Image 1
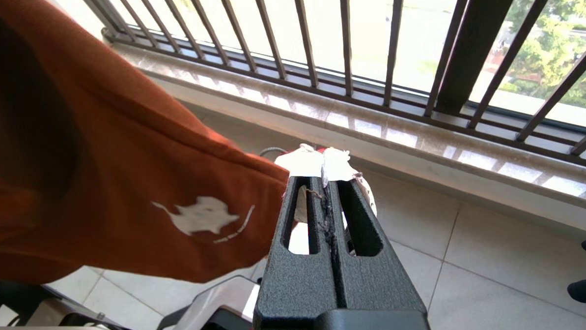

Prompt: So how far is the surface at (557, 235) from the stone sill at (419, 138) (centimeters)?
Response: Best guess: 59.5 cm.

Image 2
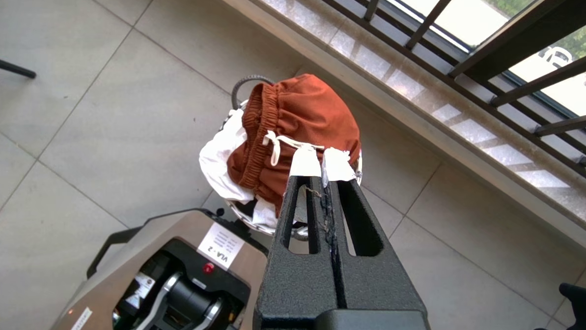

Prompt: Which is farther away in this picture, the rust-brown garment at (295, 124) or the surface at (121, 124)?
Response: That's the surface at (121, 124).

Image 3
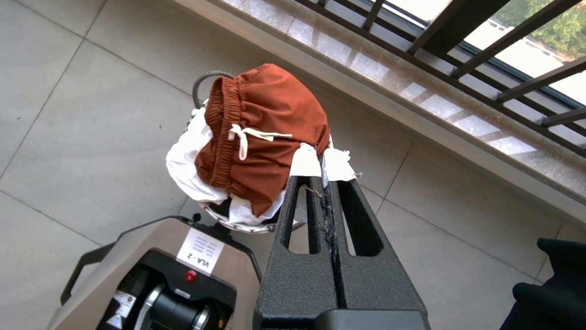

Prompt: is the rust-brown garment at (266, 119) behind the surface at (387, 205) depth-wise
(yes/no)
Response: no

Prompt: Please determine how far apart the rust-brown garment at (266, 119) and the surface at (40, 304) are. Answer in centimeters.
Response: Straight line: 109.8 cm.

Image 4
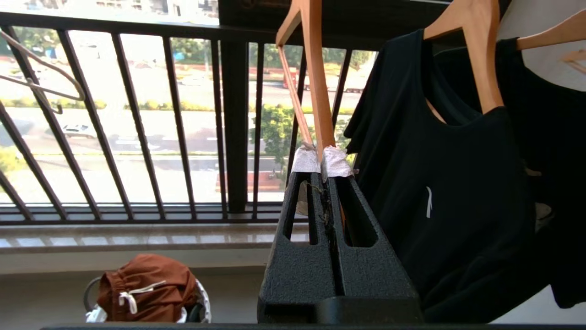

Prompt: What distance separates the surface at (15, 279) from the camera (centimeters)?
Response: The depth is 135.8 cm.

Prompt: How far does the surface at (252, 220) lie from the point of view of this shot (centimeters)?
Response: Roughly 141.9 cm.

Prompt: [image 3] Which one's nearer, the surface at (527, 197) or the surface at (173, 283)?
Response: The surface at (173, 283) is closer to the camera.

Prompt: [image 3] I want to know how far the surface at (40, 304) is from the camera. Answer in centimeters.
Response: It's roughly 108.8 cm from the lens.

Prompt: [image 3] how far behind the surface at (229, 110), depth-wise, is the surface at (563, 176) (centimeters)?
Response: Depth difference is 20.7 cm.

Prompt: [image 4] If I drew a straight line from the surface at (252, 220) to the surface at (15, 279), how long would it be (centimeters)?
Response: Roughly 113.1 cm in a straight line.

